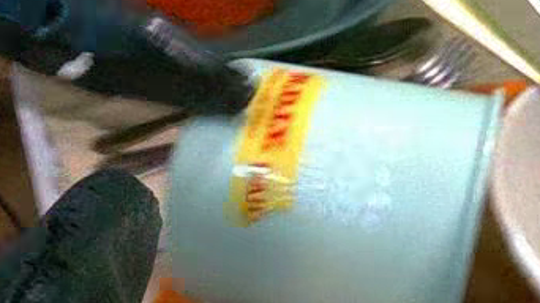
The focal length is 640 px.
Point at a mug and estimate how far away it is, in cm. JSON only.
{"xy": [326, 205], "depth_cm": 15.2}
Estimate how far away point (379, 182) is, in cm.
15.3
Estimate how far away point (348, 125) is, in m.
0.160
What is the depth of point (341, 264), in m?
0.150
